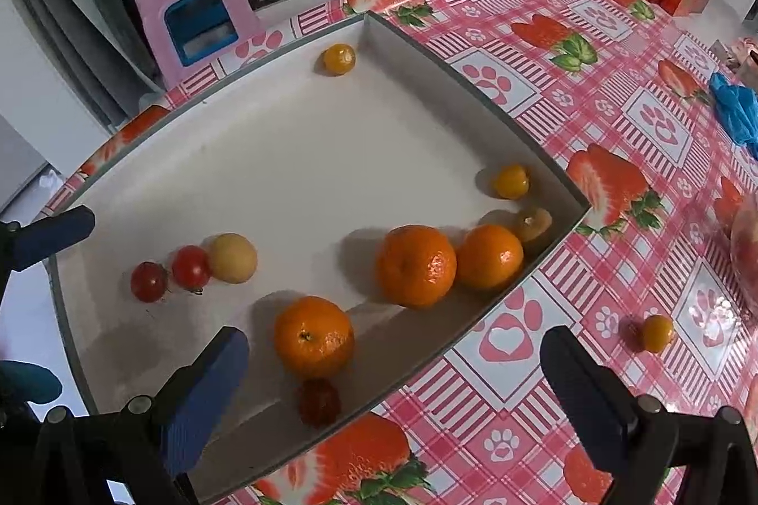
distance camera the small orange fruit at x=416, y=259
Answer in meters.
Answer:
0.152 m.
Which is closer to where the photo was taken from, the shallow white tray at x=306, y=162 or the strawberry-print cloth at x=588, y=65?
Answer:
The shallow white tray.
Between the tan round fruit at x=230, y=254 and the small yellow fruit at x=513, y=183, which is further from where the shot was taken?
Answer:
The small yellow fruit.
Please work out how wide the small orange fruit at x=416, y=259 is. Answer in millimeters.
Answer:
37 mm.
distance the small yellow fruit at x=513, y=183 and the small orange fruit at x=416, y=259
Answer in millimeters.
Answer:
83 mm.
